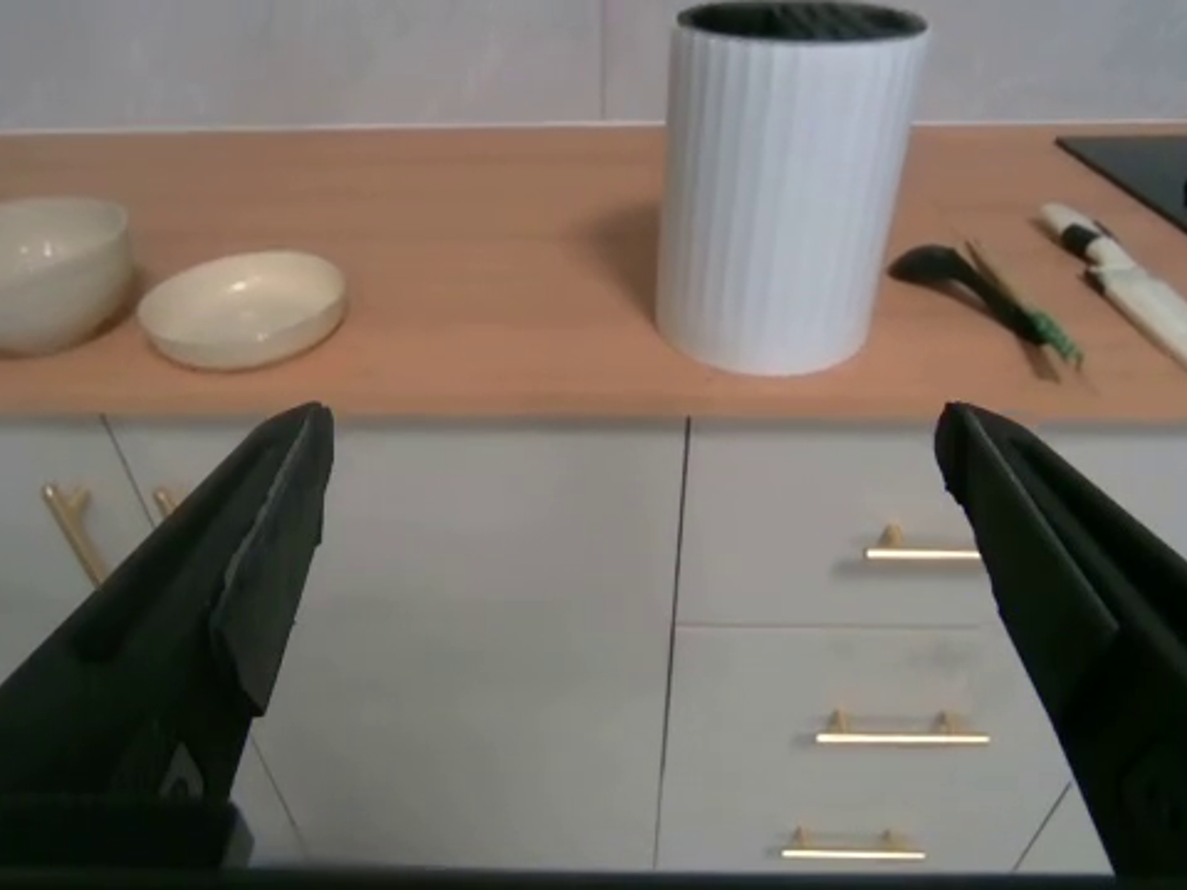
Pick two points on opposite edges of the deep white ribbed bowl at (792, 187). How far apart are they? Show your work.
True span ≈ 12.5 cm
Edges: (666, 179), (895, 195)
Span in pixels = √((895 - 666)² + (195 - 179)²) = 230 px
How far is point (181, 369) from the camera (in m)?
0.501
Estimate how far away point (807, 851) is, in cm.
85.1
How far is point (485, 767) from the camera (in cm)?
78.0
